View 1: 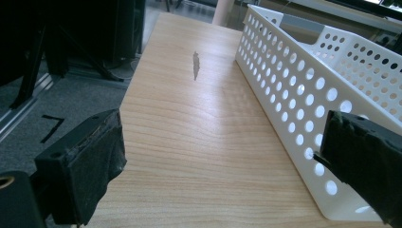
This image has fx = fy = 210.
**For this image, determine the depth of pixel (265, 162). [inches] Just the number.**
6.9

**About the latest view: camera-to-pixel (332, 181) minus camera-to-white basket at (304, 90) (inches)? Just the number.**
-1.3

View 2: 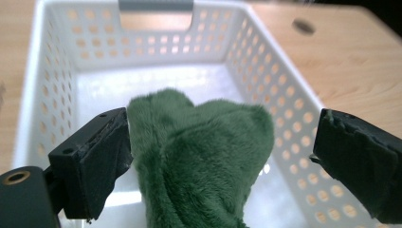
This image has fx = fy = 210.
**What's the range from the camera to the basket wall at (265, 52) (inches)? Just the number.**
8.6

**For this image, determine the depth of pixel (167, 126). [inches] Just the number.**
5.9

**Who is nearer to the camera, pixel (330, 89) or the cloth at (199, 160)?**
cloth at (199, 160)

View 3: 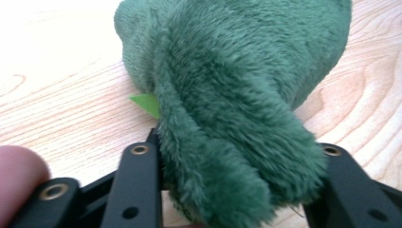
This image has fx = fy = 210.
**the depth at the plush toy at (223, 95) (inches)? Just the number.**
2.6

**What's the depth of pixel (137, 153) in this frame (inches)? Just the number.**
3.0

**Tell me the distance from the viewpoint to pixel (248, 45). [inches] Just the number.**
2.5

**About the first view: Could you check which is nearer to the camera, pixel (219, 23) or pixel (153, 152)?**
pixel (153, 152)

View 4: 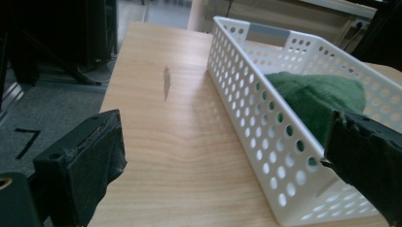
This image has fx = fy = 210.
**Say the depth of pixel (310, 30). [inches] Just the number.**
64.5

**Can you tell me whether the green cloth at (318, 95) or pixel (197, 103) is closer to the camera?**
green cloth at (318, 95)

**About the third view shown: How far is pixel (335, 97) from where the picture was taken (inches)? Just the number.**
6.1

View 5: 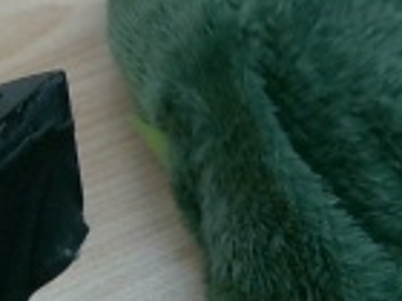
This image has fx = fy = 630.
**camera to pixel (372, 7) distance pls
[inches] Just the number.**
3.9

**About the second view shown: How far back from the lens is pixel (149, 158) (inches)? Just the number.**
5.6

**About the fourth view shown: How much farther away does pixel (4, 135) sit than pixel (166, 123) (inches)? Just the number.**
24.1

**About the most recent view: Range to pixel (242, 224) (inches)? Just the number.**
4.1

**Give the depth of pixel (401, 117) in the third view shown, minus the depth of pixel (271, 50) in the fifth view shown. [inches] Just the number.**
1.9

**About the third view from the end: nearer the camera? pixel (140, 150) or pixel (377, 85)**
pixel (140, 150)

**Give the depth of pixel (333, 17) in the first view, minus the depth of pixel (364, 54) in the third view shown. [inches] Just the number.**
50.6

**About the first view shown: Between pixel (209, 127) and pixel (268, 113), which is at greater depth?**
pixel (268, 113)

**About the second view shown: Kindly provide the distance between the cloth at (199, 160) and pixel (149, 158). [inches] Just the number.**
1.4

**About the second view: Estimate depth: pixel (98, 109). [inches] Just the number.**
8.6

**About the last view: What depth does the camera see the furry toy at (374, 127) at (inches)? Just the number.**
3.5

